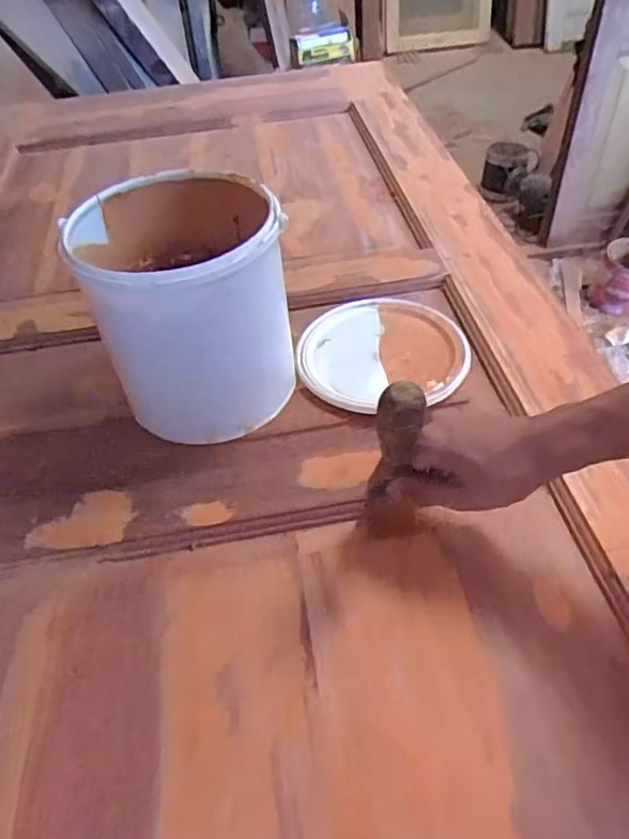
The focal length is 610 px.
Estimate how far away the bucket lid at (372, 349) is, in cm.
64.8
